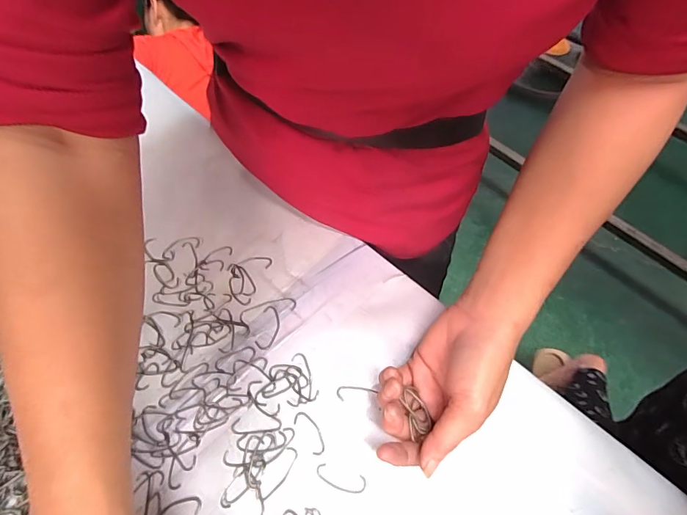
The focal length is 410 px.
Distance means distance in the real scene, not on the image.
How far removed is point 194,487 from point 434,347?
0.658 ft

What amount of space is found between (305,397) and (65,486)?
16.8 centimetres

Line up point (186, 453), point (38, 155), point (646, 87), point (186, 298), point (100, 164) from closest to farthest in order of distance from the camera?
point (38, 155), point (100, 164), point (646, 87), point (186, 453), point (186, 298)

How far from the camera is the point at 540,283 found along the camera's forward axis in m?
0.28

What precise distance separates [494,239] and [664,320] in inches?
45.59

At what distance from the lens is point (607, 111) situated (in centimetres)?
27.6

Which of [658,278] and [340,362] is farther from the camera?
[658,278]

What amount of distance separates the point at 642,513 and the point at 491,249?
202mm

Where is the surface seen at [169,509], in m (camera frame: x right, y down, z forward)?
(-0.121, 0.176, 0.288)

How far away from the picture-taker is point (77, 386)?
19.7cm

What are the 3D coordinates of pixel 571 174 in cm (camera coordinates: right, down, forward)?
(15.5, -5.6, 28.2)

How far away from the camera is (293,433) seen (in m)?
0.31

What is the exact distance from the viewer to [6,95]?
19.2cm

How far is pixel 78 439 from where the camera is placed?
19.3cm

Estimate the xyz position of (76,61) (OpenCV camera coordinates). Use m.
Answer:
(-0.124, -0.091, 0.192)

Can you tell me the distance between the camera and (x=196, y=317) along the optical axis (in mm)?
366

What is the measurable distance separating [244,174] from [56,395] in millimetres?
297

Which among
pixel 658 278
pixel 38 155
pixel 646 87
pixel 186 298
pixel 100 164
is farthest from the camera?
pixel 658 278

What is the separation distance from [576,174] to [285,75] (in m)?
0.21

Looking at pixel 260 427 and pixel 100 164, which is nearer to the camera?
pixel 100 164

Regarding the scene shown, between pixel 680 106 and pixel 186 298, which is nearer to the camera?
pixel 680 106

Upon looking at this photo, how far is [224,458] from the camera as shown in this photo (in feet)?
1.01

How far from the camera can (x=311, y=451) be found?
0.31 metres
